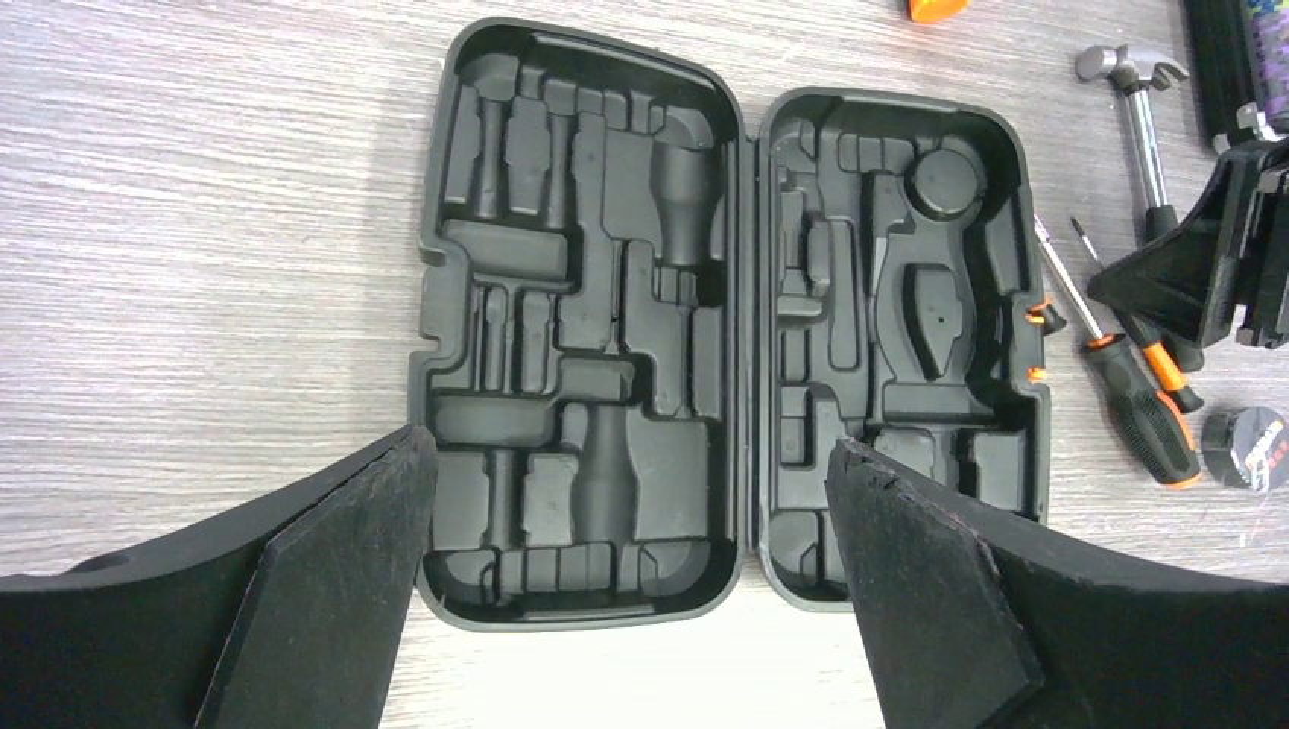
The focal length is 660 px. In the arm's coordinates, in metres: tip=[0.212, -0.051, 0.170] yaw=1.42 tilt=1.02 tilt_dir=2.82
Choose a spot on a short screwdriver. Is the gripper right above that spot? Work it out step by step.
Short screwdriver: at (1148, 421)
Where the gripper would land: (551, 447)
Error right in the image ≈ 0.345 m
Error up in the image ≈ 0.014 m
Image right, in the arm's axes = (cos(yaw), sin(yaw)) = (cos(1.42), sin(1.42)) = (0.150, 0.989)
Image up, in the arm's axes = (-sin(yaw), cos(yaw)) = (-0.989, 0.150)
Move = error right × image right + error up × image up = 0.345 × (0.150, 0.989) + 0.014 × (-0.989, 0.150) = (0.038, 0.343) m
Goal = tip + move = (0.212, -0.051) + (0.038, 0.343) = (0.250, 0.292) m
Length of the move = √(0.038² + 0.343²) = 0.345 m
Lined up (within 0.02 m)? 0.345 ≥ 0.02, so no
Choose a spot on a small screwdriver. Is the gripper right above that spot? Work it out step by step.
Small screwdriver: at (1162, 360)
Where the gripper would land: (551, 447)
Error right in the image ≈ 0.377 m
Error up in the image ≈ 0.052 m
Image right, in the arm's axes = (cos(yaw), sin(yaw)) = (cos(1.42), sin(1.42)) = (0.150, 0.989)
Image up, in the arm's axes = (-sin(yaw), cos(yaw)) = (-0.989, 0.150)
Move = error right × image right + error up × image up = 0.377 × (0.150, 0.989) + 0.052 × (-0.989, 0.150) = (0.005, 0.381) m
Goal = tip + move = (0.212, -0.051) + (0.005, 0.381) = (0.217, 0.330) m
Length of the move = √(0.005² + 0.381²) = 0.381 m
Lined up (within 0.02 m)? 0.381 ≥ 0.02, so no
